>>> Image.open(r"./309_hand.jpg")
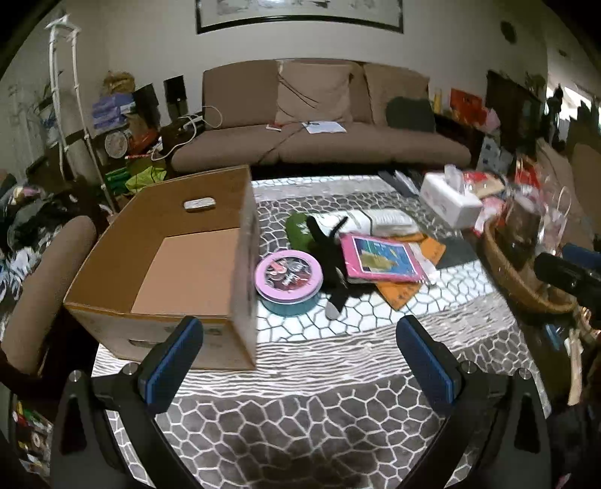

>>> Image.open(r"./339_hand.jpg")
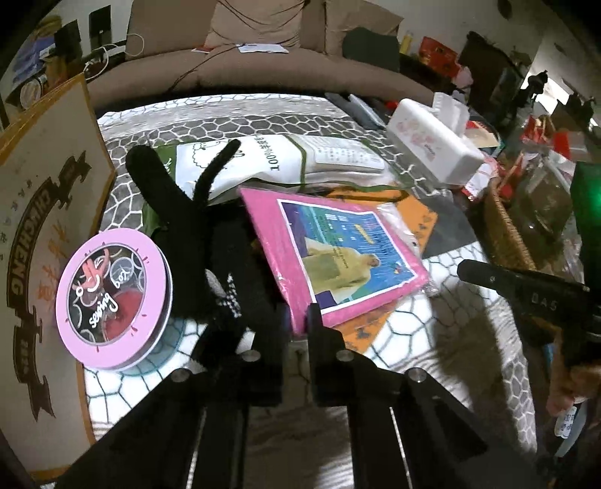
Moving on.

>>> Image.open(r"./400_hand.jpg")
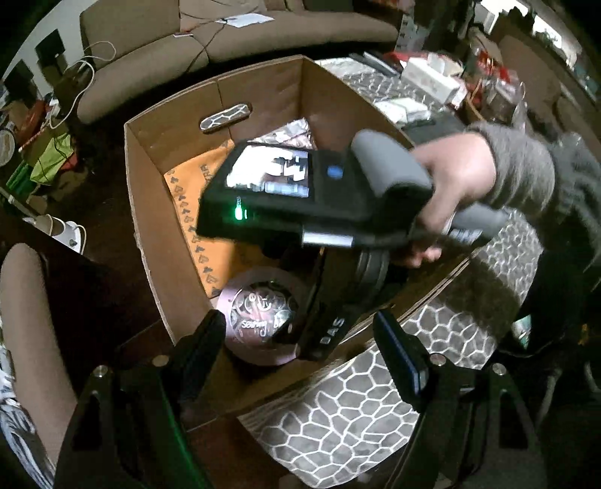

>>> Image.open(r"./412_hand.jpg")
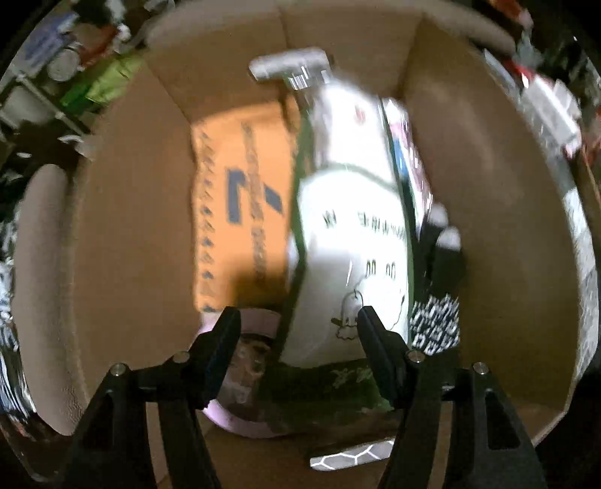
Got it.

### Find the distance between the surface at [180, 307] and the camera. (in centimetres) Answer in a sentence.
The distance between the lens and the surface at [180, 307] is 17.6 cm.

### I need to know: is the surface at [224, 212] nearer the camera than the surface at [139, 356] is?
No.

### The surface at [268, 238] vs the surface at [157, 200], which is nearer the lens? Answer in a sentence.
When the surface at [268, 238] and the surface at [157, 200] are compared by distance to the camera, the closer is the surface at [157, 200].

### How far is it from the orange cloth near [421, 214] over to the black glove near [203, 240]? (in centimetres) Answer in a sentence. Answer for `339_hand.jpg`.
The distance separating the orange cloth near [421, 214] and the black glove near [203, 240] is roughly 25.1 cm.

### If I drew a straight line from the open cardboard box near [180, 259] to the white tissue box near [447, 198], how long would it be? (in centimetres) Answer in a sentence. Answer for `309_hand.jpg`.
The vector from the open cardboard box near [180, 259] to the white tissue box near [447, 198] has a length of 64.9 cm.

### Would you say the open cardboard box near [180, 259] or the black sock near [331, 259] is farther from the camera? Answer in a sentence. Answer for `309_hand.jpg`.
When the open cardboard box near [180, 259] and the black sock near [331, 259] are compared by camera distance, the farther is the open cardboard box.

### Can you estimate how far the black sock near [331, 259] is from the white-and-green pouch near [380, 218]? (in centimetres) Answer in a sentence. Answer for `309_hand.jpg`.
In the real scene, the white-and-green pouch near [380, 218] and the black sock near [331, 259] are separated by 15.8 cm, point to point.

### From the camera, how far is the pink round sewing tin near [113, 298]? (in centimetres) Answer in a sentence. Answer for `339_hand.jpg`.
The distance between the lens and the pink round sewing tin near [113, 298] is 11.5 cm.

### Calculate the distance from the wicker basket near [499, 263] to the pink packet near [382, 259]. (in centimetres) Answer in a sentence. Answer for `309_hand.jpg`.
The direct distance between the wicker basket near [499, 263] and the pink packet near [382, 259] works out to 27.0 cm.

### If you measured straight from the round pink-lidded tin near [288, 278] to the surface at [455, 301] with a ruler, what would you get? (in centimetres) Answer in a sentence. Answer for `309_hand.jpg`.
From the round pink-lidded tin near [288, 278] to the surface at [455, 301] it is 31.7 cm.

